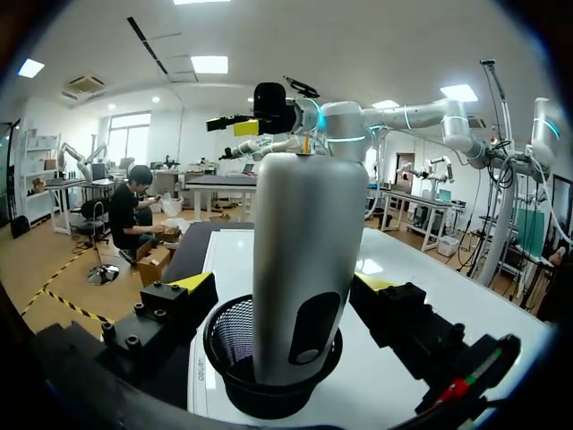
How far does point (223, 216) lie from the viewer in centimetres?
230.3

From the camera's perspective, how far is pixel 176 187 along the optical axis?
3387 millimetres

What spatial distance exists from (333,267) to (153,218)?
3466mm

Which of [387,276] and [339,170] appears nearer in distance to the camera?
[339,170]

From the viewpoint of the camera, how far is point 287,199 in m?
0.063

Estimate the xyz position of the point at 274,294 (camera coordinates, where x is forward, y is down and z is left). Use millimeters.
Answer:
(70, 34, 5)

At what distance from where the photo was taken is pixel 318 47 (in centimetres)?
177.5

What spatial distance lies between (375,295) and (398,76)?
10.745 ft

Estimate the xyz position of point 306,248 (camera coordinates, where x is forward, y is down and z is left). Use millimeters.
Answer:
(65, 14, -7)

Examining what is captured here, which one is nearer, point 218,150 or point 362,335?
point 362,335

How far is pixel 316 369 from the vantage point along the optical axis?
0.084 metres

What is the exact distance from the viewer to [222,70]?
2447mm

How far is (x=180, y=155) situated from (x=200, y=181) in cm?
359.4

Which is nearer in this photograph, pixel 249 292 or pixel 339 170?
pixel 339 170

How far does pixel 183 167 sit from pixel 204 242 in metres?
4.483

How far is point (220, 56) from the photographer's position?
6.600 feet

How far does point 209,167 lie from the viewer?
11.482ft
